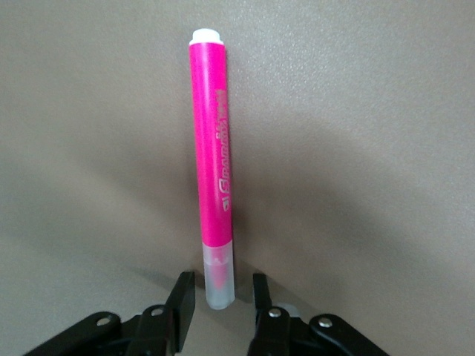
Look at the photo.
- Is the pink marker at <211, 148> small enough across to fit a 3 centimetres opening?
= Yes.
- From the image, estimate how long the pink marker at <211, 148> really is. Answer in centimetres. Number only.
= 13.3
